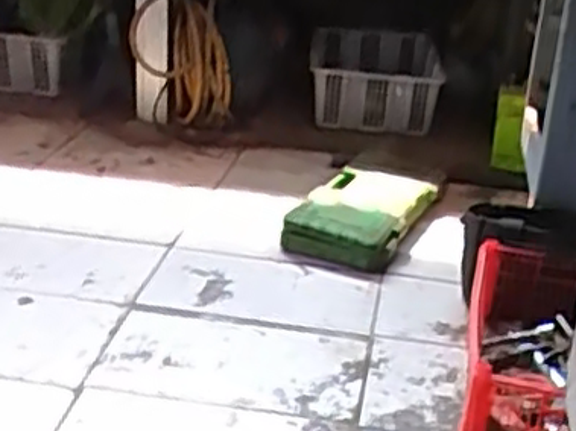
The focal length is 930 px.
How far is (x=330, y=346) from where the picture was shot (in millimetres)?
1483

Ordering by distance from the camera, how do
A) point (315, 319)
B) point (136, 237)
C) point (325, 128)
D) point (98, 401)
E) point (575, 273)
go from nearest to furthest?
point (98, 401)
point (575, 273)
point (315, 319)
point (136, 237)
point (325, 128)

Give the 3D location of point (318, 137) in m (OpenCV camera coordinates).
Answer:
(0.077, -0.197, 2.348)

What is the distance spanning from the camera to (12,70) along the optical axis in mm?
2413

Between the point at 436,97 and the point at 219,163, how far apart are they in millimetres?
598

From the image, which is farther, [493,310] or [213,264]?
[213,264]

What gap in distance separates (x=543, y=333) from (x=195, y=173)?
0.926 m

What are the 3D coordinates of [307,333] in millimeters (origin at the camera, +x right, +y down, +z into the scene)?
(32, 191, 1516)

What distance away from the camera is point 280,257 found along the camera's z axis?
1.737m

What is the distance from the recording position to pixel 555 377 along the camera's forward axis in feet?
4.401

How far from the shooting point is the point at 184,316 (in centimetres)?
151.5

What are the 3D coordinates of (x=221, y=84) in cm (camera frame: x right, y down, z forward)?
(-14.8, -29.2, 209.3)

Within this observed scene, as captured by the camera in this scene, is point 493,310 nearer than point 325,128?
Yes

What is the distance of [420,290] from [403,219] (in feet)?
0.622

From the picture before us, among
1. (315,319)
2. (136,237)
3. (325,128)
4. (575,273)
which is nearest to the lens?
(575,273)

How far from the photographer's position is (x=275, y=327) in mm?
1511

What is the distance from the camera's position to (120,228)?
1.838 metres

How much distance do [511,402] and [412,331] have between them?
0.317 meters

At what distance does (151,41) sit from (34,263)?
0.695 meters

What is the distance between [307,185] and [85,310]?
714mm

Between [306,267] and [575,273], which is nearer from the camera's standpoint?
[575,273]

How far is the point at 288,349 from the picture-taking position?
4.797 ft

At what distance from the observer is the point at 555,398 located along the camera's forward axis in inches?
47.72
